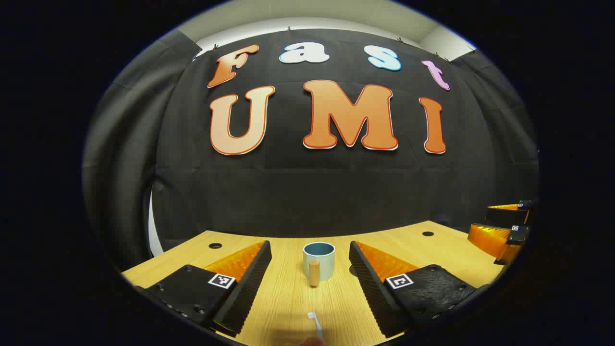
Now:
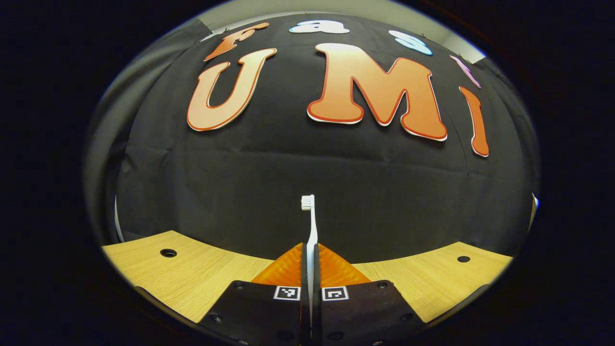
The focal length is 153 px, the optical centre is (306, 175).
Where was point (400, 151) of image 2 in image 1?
[361, 161]
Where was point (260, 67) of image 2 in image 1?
[265, 106]
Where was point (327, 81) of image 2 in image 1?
[313, 119]
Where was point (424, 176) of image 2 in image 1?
[381, 174]
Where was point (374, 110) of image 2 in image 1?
[343, 137]
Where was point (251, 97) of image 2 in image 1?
[264, 132]
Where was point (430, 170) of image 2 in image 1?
[386, 170]
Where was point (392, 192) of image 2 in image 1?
[357, 186]
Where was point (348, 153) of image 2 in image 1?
[328, 166]
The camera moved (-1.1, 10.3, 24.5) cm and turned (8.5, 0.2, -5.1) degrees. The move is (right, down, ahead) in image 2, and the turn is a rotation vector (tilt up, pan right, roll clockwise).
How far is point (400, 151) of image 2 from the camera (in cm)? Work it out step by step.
Same point in image 1: (361, 161)
Lens distortion: too large to triangulate
Depth by eye: about 30.3 cm
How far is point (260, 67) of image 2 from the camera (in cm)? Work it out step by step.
Same point in image 1: (265, 106)
Lens distortion: too large to triangulate
Depth by eye: about 30.8 cm
